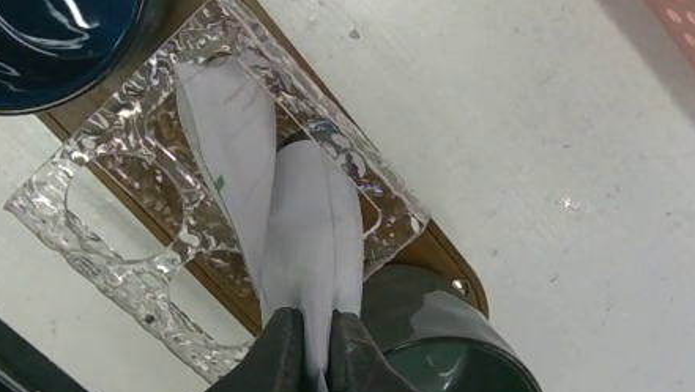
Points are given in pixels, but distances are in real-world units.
What's the as-the-crow-flies distance from the spot at pixel (x=694, y=257) to the spot at pixel (x=681, y=0)?
Answer: ~14.8 centimetres
Is it the spot at pixel (x=673, y=2) or the spot at pixel (x=273, y=285) that's closer to the camera?
Answer: the spot at pixel (x=273, y=285)
Give me the depth of the spot at pixel (x=508, y=312).
Answer: ~36.8 centimetres
Do you think the spot at pixel (x=303, y=129) or the spot at pixel (x=443, y=314) is closer to the camera?
Answer: the spot at pixel (x=303, y=129)
How much distance separates the camera from the spot at pixel (x=681, y=0)?
Answer: ~29.5 centimetres
What is the distance between the spot at pixel (x=508, y=312) and the spot at pixel (x=673, y=2), measured point to point?
Answer: ~16.9 centimetres
